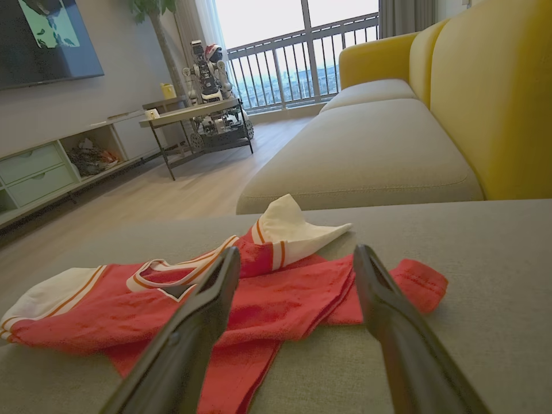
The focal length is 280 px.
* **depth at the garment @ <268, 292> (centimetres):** 26.5
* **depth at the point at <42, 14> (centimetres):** 225.8
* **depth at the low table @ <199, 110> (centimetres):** 210.9
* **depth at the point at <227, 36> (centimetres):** 393.2
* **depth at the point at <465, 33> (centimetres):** 77.0
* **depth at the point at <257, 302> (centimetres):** 25.2
